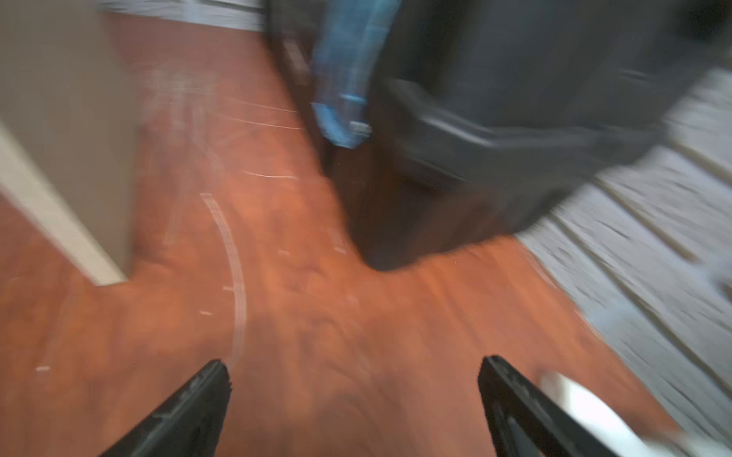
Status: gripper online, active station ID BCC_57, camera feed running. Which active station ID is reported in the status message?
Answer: BCC_57
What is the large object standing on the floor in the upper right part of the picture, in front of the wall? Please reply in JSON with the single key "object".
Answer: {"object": "black container"}
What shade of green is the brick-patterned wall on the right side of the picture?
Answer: The brick-patterned wall on the right is not green; it is white or pale grey.
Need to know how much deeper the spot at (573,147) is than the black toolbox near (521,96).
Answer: Roughly 2.4 cm farther from the camera.
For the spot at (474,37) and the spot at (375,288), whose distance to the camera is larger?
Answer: the spot at (375,288)
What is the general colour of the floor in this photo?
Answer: Reddish brown
